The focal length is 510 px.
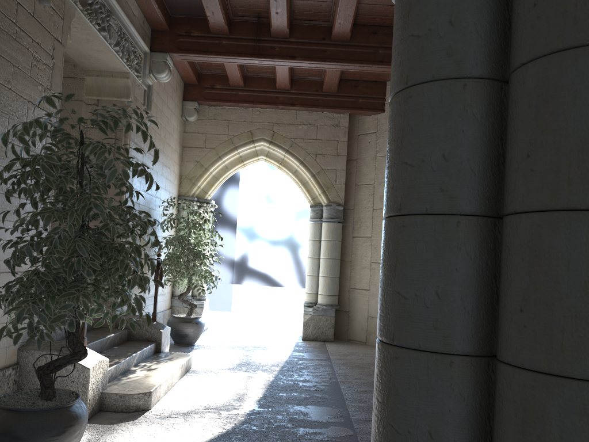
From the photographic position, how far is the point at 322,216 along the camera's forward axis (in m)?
6.67

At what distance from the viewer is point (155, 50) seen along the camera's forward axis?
4971 mm

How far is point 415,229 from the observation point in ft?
2.89

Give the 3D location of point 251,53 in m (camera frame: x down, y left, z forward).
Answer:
(-1.86, 0.42, 4.98)

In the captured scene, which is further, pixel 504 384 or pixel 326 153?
pixel 326 153

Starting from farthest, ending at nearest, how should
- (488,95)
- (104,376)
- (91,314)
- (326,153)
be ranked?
(326,153)
(104,376)
(91,314)
(488,95)

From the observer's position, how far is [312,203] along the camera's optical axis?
265 inches

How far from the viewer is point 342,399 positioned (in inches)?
146

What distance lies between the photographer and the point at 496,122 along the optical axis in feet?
2.81

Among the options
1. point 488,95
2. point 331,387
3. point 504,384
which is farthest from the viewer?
point 331,387

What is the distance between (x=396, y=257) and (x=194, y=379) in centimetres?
342

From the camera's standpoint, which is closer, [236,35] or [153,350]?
[153,350]

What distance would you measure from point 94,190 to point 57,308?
2.10 feet

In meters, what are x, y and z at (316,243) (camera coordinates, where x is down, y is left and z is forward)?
(-0.01, -0.29, 6.66)

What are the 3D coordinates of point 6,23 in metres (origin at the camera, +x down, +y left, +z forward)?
(-1.12, 1.46, 2.59)

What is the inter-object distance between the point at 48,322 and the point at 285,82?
4829 mm

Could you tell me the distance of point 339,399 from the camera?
368 cm

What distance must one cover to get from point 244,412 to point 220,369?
1.28m

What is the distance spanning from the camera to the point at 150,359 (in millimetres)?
4133

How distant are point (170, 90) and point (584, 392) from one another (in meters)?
5.79

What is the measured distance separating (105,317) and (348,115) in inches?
198

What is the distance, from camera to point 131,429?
9.15 ft

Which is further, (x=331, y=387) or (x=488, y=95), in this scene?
(x=331, y=387)
